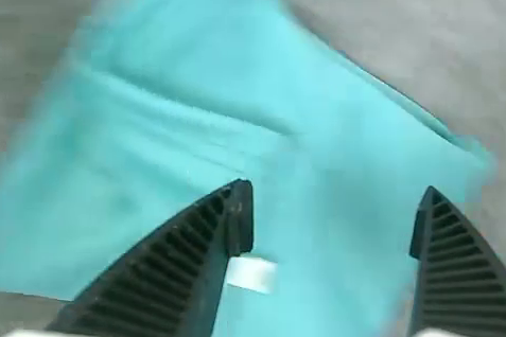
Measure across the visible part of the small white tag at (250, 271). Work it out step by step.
Real size ~ 1.4 cm
Opposite edges: (247, 289), (254, 258)
Size in pixels = sqrt((254 - 247)**2 + (289 - 258)**2) = 32 px
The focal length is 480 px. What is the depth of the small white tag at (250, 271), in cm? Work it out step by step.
Distance = focal length * real size / size in pixels = 480 * 1.4 / 32 = 21.0 cm
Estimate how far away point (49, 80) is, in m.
0.20
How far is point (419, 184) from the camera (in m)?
0.22
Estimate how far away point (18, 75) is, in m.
0.20
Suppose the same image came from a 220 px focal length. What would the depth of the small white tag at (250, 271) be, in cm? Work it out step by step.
Distance = focal length * real size / size in pixels = 220 * 1.4 / 32 = 9.6 cm
